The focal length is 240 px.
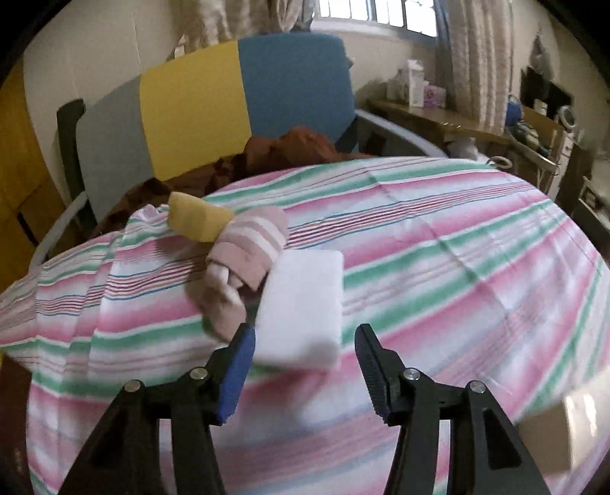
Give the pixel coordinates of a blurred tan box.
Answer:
(552, 437)

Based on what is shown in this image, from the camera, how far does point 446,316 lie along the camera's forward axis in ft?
0.512

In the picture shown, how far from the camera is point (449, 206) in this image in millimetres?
252

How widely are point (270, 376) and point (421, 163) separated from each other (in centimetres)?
36.3

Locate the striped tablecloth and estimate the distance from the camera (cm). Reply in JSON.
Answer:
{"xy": [438, 266], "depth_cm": 19.1}

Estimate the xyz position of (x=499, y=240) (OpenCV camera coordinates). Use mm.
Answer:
(236, -32, 208)

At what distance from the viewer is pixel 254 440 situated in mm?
109

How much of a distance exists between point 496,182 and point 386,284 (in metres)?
0.359

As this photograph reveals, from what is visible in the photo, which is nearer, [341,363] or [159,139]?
[341,363]

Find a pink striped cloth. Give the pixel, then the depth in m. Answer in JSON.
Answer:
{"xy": [248, 248], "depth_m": 0.166}

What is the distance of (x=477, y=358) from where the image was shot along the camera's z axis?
127 millimetres

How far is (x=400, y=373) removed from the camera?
0.243 ft

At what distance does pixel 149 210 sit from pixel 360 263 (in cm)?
32.0

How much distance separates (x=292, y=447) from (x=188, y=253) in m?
0.202

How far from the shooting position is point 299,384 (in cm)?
13.4

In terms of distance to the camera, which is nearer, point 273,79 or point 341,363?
point 341,363

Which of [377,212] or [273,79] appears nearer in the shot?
[377,212]

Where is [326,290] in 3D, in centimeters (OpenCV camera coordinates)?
(1.6, 1.7, 16.4)

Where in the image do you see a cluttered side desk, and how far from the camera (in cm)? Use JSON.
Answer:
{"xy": [438, 118], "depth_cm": 62.7}

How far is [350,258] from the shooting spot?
0.671 feet

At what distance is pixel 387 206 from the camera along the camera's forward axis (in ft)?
0.835
